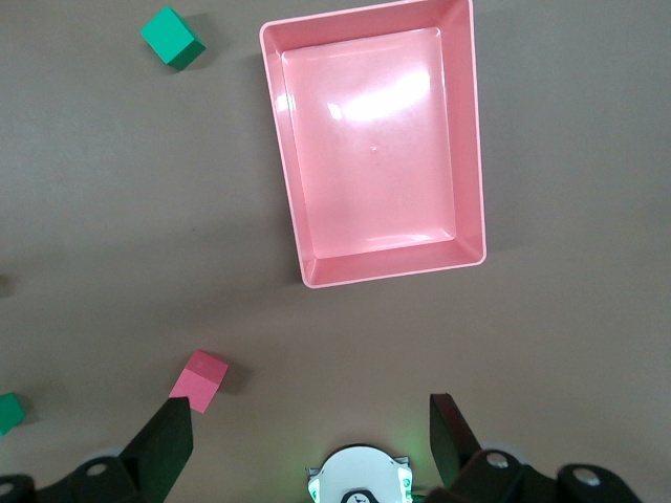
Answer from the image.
(1) What is the depth value of pixel column 155, row 65, in meters?
Solution: 0.55
(2) Along the viewing direction, how far away is pixel column 239, row 278, in meters?
Solution: 0.63
(3) Tell me the distance from the camera to pixel column 348, row 304. (in meters)
Solution: 0.65
(4) Need to know if pixel column 136, row 447 is further from the camera than pixel column 155, row 180.
Solution: no
(5) What's the 3D distance pixel column 581, row 175 to pixel column 136, row 447, in meters?
Solution: 0.65
(6) Find the distance between pixel column 239, row 278 and pixel column 603, row 253. (in meters)
Solution: 0.57
